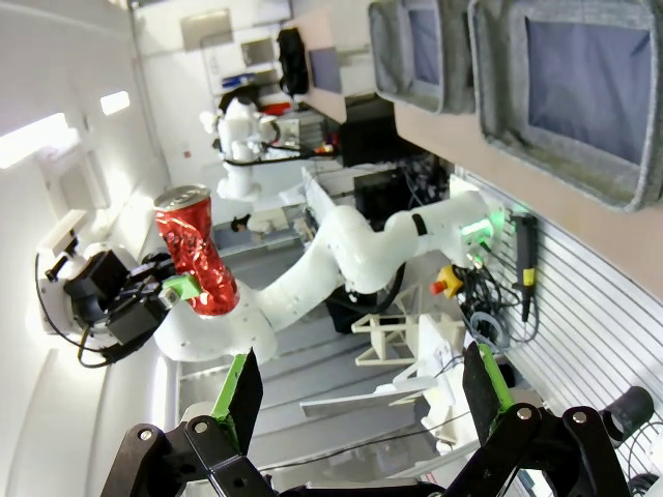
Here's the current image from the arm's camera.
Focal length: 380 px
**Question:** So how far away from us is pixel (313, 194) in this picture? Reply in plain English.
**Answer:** In this image, the depth of pixel (313, 194) is roughly 2.666 m.

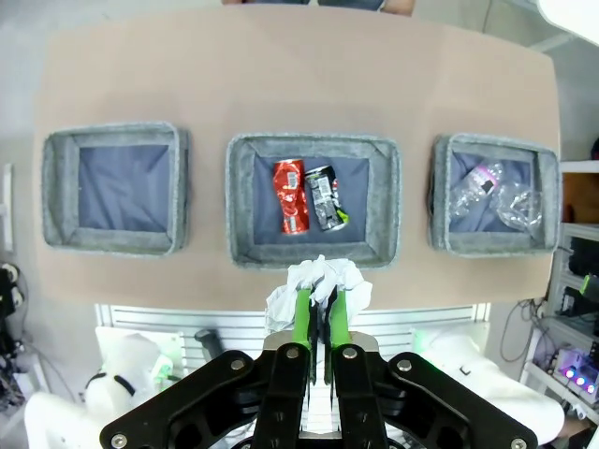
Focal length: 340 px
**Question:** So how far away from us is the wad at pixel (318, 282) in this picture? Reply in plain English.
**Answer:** In this image, the depth of the wad at pixel (318, 282) is roughly 0.152 m.

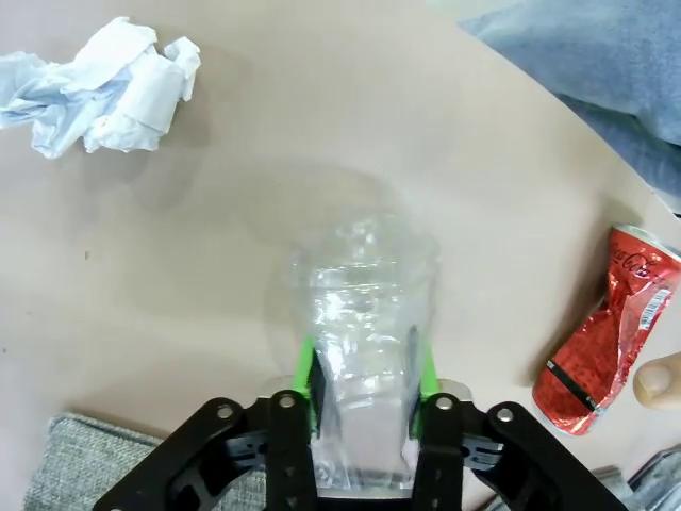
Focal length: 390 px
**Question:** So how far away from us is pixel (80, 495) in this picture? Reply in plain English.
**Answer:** In this image, the depth of pixel (80, 495) is roughly 0.135 m.

